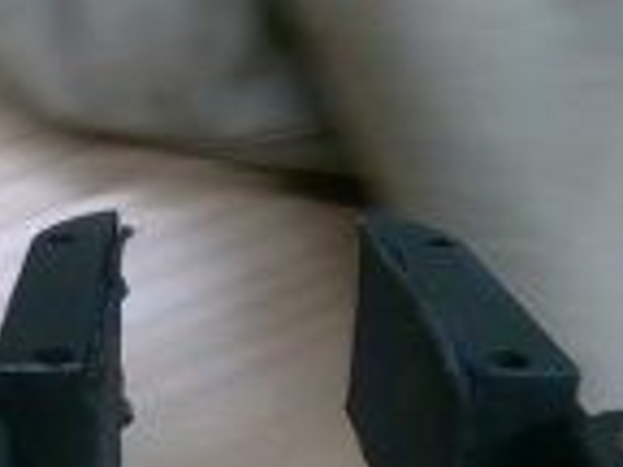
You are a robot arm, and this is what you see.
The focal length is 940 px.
Of pixel (309, 19) and pixel (378, 244), the shallower in depth is pixel (378, 244).
When pixel (447, 274) and pixel (555, 227) are compared by distance to the camera, the closer is pixel (447, 274).
The segment joining pixel (287, 425) and pixel (305, 313) has a length of 2.0 cm.
Pixel (36, 278) sits 8.7 cm from the camera.
Looking through the camera, pixel (287, 425) is about 15.0 cm away.
